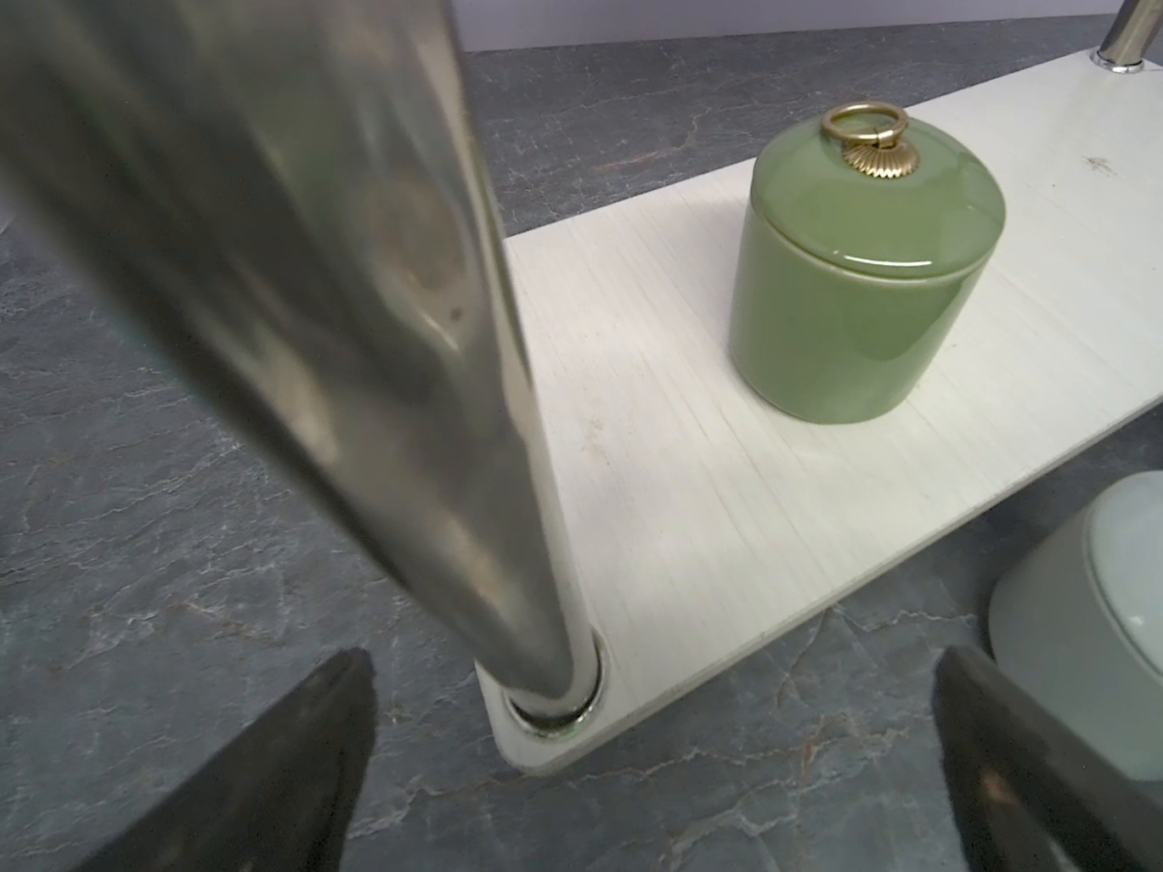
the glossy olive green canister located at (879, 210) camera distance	15.9cm.
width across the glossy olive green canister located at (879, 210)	6.8cm.
